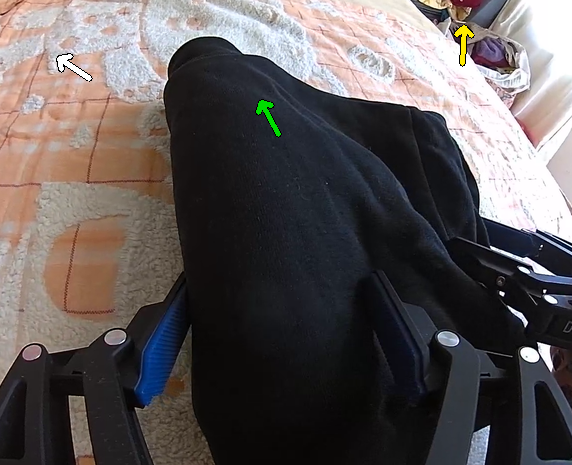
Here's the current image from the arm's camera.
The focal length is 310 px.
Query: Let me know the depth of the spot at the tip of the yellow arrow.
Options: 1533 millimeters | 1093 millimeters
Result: 1093 millimeters
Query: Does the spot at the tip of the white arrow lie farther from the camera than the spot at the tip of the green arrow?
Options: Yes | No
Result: Yes
